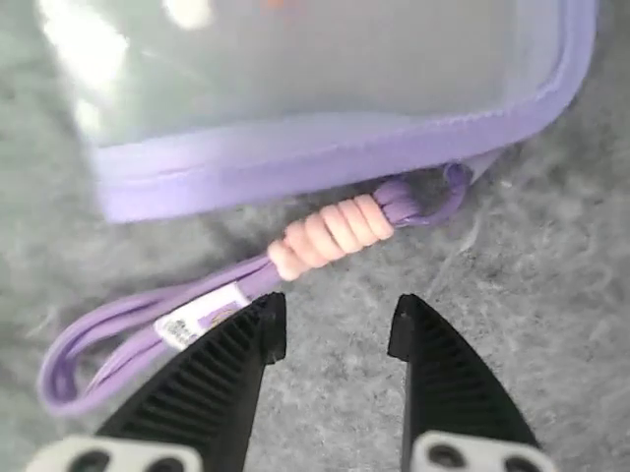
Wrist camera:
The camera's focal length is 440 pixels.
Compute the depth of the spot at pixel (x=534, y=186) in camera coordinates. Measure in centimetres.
14.0 cm.
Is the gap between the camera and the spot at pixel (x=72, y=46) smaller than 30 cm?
Yes.
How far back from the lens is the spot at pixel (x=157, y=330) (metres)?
0.161 m.
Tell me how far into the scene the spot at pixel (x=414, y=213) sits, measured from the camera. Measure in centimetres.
14.2 cm.
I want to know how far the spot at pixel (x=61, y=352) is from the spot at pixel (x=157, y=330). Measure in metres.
0.039 m.
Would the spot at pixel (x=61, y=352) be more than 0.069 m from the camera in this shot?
Yes.
